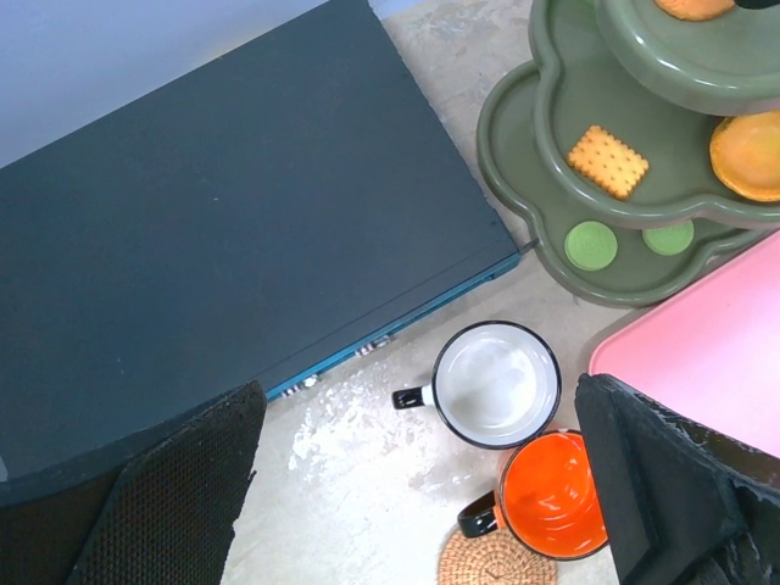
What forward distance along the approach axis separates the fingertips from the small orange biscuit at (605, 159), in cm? 21.2 centimeters
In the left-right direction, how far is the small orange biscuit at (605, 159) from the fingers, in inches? 4.1 inches to the right
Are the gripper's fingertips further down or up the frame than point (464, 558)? up
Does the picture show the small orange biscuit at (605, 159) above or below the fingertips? above
